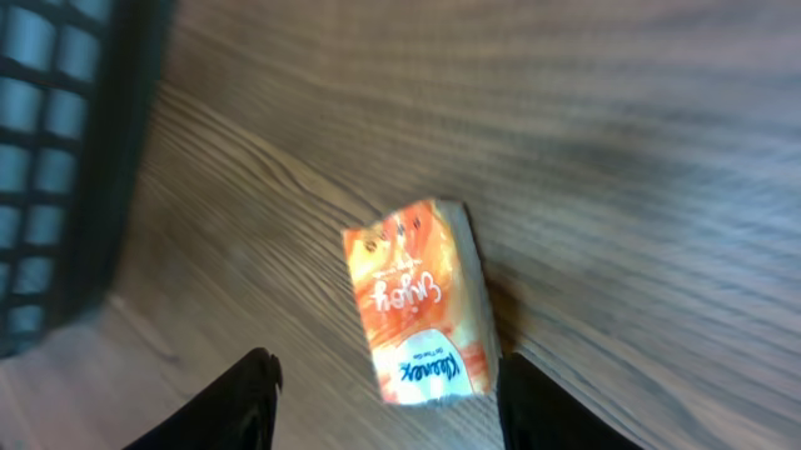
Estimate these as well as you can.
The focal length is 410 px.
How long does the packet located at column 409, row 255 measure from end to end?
7.6 cm.
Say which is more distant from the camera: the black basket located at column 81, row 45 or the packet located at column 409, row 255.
The black basket.
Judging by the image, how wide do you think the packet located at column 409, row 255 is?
5.2 cm.
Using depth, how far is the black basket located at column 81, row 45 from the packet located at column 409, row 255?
23.5 cm.
